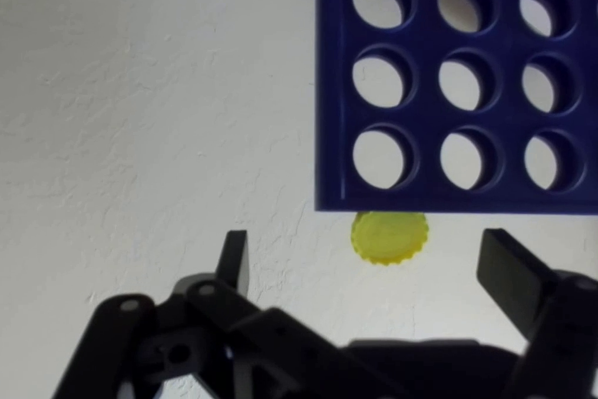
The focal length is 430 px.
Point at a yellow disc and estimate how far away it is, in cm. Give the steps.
Position in the image: (388, 233)
Edge pixels: (351, 237), (426, 239)
Apparent span = √((426 - 351)² + (239 - 237)²) = 75 px
Actual span ≈ 3.1 cm
Depth = focal length × actual span / apparent span = 430 × 3.1 / 75 = 17.8 cm
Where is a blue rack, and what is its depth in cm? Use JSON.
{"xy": [574, 55], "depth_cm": 17.5}
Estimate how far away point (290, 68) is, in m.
0.358
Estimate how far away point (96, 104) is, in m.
0.252
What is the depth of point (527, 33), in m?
0.174
